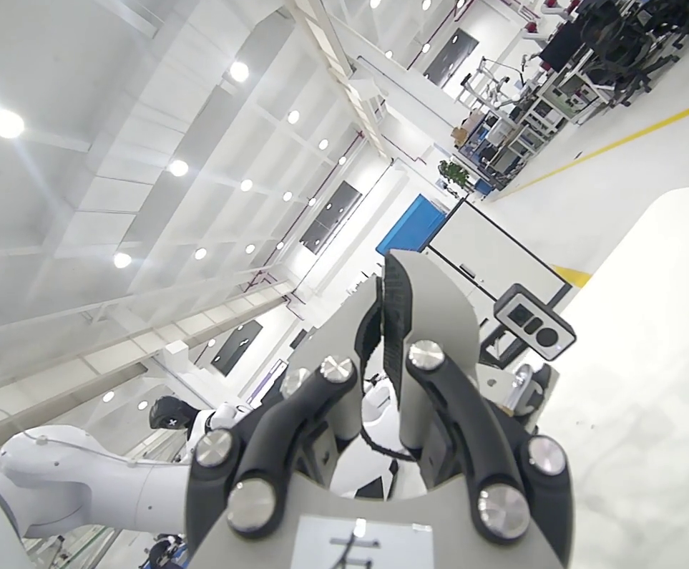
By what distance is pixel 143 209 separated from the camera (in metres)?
4.727

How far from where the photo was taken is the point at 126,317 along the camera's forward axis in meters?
5.701

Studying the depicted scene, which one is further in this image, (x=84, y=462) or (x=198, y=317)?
(x=198, y=317)

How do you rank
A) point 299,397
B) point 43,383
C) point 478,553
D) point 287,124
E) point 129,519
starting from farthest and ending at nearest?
point 287,124 → point 43,383 → point 129,519 → point 299,397 → point 478,553

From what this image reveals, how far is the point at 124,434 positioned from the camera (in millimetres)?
6171

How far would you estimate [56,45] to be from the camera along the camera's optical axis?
8.748ft

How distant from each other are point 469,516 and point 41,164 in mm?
4559

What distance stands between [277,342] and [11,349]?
4335 millimetres

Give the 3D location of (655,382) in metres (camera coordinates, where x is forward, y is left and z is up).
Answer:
(0.316, -0.312, -0.098)

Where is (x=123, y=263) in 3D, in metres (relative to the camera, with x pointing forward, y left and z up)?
(4.881, 3.074, 0.304)

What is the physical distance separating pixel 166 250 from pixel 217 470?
19.496 feet

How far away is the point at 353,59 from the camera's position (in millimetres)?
5269

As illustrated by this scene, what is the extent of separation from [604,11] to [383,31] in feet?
12.025

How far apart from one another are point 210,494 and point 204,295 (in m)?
7.308

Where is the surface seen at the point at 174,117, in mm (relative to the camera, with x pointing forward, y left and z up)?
(3829, 1899, 1894)

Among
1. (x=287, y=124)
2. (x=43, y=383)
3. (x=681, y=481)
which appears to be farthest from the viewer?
(x=287, y=124)

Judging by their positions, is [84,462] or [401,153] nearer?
[84,462]

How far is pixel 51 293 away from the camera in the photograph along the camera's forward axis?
4359 millimetres

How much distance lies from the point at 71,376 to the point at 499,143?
300.28 inches

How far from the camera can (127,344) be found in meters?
5.778

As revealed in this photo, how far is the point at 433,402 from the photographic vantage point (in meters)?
0.090

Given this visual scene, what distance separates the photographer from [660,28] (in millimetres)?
3182

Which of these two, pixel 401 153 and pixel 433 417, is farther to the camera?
pixel 401 153
